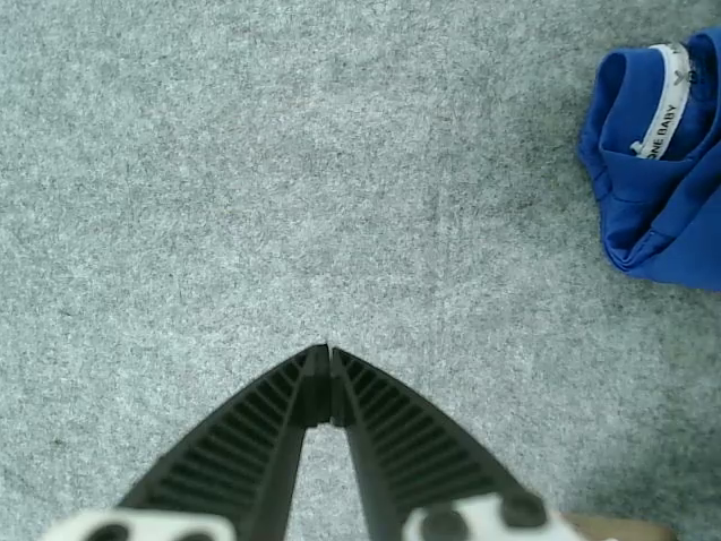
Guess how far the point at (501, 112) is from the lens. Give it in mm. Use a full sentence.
The point at (501, 112) lies at roughly 246 millimeters from the camera.

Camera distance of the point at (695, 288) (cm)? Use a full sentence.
From the viewpoint of this photo, the point at (695, 288) is 23.7 centimeters away.

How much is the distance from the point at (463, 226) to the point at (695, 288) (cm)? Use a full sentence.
The point at (463, 226) and the point at (695, 288) sit about 10.9 centimeters from each other.

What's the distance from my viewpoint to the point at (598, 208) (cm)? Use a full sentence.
The point at (598, 208) has a depth from the camera of 24.2 centimeters.

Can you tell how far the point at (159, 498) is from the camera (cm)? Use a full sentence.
The z-distance from the camera to the point at (159, 498) is 8.0 centimeters.

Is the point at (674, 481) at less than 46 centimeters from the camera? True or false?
true

